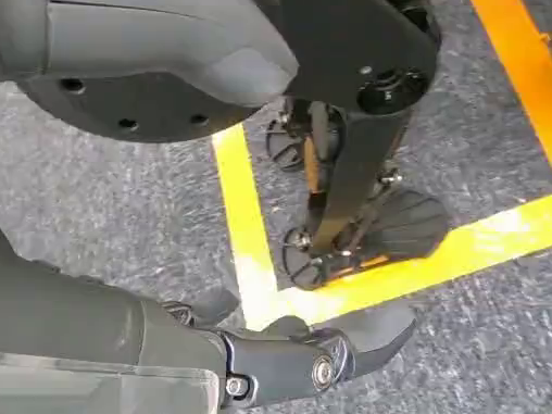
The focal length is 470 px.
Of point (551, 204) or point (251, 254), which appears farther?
point (251, 254)

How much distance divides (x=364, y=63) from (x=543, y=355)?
45.5 centimetres

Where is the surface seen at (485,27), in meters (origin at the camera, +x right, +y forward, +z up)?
(0.324, 0.711, 0.278)

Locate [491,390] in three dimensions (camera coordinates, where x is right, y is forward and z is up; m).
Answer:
(0.259, 0.559, -0.221)

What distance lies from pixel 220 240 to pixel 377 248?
0.28m

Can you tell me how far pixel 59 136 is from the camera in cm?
103.3

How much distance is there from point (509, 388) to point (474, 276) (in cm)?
13.8

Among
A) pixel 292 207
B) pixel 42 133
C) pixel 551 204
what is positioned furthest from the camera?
pixel 42 133

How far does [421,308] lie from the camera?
0.63 metres

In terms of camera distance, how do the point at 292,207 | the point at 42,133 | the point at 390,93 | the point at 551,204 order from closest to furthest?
1. the point at 390,93
2. the point at 551,204
3. the point at 292,207
4. the point at 42,133

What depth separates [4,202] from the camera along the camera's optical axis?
1046mm

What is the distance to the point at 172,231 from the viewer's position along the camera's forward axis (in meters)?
0.85

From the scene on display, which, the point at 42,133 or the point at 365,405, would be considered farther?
the point at 42,133

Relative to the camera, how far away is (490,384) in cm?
56.1

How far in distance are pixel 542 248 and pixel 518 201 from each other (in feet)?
0.22

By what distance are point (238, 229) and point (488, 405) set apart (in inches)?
17.57

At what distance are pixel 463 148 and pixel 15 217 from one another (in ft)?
2.96

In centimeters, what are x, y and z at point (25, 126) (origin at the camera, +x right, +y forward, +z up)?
(-57.4, 108.4, 18.5)

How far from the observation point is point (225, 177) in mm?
842

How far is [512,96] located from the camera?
65.8 centimetres

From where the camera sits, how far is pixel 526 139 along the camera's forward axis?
63.1cm

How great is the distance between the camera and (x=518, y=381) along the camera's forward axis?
549 mm

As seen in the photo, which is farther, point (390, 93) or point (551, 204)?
point (551, 204)
